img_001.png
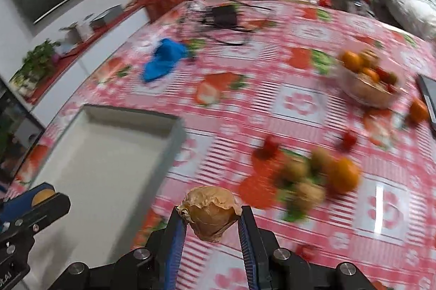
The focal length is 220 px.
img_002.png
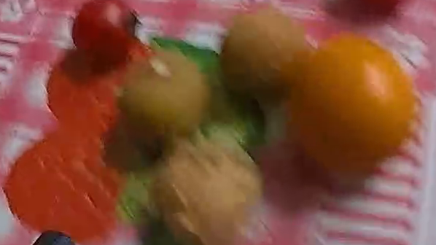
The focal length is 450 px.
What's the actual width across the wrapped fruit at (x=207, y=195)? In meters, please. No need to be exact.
0.03 metres
